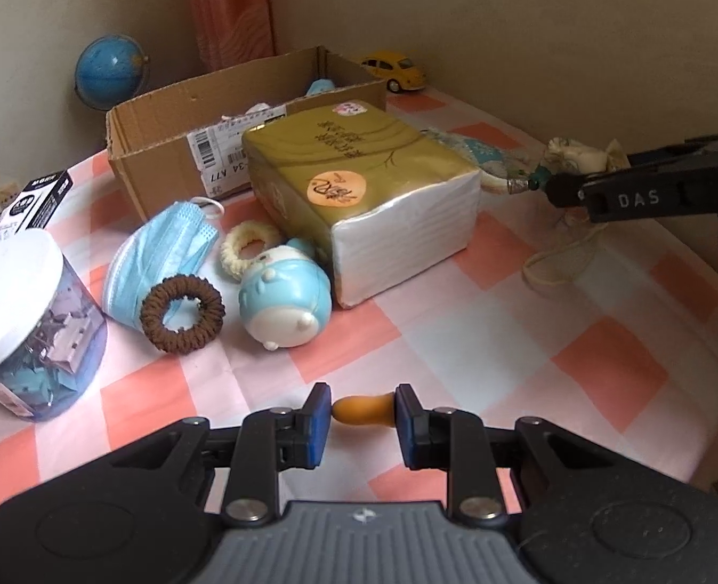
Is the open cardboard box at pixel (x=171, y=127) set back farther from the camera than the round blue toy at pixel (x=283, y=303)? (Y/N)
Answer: Y
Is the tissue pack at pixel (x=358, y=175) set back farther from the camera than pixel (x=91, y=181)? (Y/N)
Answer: N
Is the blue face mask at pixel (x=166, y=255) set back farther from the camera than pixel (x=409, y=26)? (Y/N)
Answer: N
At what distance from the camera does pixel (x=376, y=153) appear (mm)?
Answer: 211 millimeters
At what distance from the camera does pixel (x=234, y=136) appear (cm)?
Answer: 26 centimeters
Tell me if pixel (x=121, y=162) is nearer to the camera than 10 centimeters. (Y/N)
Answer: N
